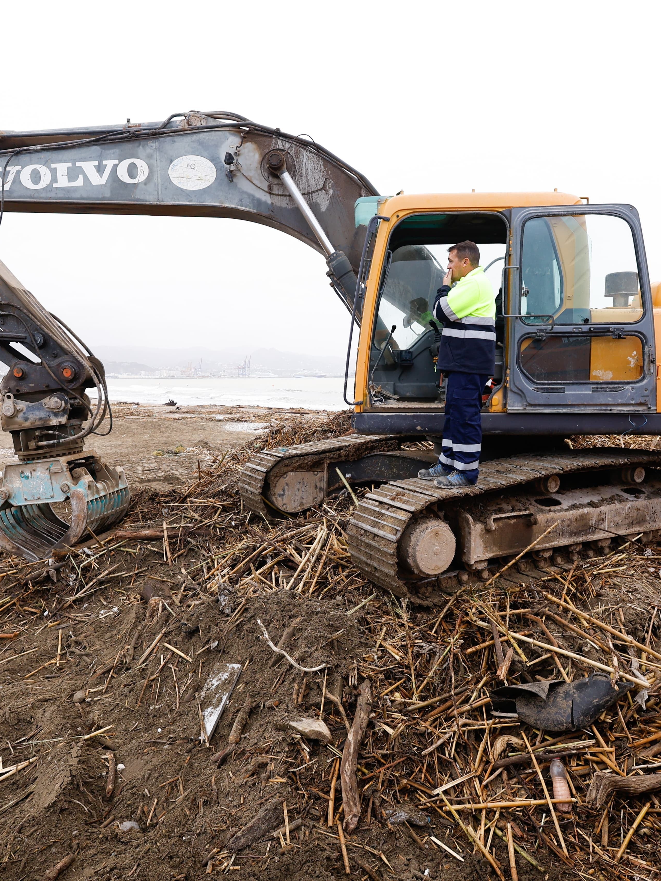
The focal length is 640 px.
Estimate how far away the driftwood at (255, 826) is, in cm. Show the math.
Edges: (282, 800), (232, 851)
Actual span ≈ 27.9 cm
Span in pixels = √((282 - 232)² + (851 - 800)²) = 71 px
Distance from the camera = focal length · actual span / span in pixels = 640 · 27.9 / 71 = 251.5 cm
